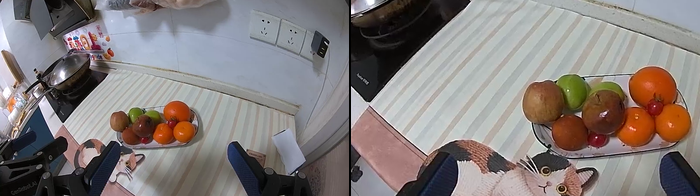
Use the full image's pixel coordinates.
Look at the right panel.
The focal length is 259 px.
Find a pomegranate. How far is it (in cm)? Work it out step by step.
Pixel: (603, 112)
Edge pixels: (599, 134), (607, 89)
Apparent span = √((607 - 599)² + (134 - 89)²) = 46 px
Actual span ≈ 6.7 cm
Depth = focal length × actual span / apparent span = 259 × 6.7 / 46 = 37.7 cm
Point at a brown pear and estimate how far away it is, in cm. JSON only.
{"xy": [542, 101], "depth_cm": 38.1}
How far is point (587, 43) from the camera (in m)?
0.581
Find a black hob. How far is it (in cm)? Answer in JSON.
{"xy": [387, 46], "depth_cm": 58.6}
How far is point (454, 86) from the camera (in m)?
0.512
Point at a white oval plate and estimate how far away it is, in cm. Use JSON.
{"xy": [617, 149], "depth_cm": 40.1}
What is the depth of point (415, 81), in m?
0.521
